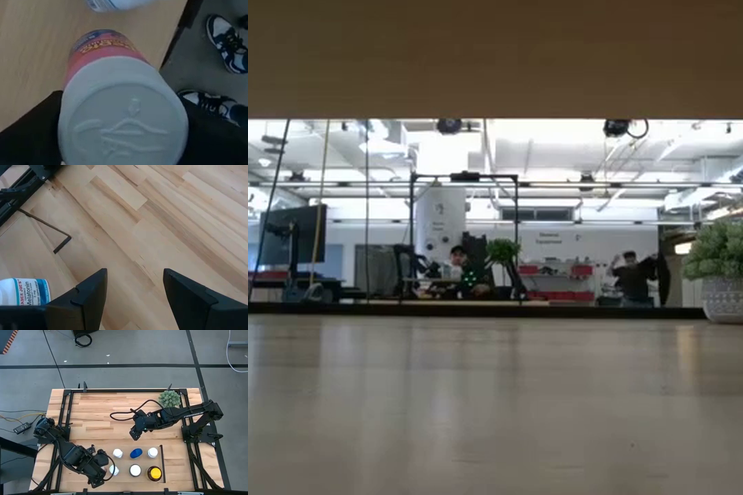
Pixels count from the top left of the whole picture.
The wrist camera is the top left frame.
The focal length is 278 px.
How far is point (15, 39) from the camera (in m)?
0.182
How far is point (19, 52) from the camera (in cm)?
18.3
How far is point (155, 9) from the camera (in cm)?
19.9
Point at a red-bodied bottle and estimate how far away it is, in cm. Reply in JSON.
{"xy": [122, 119], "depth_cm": 8.0}
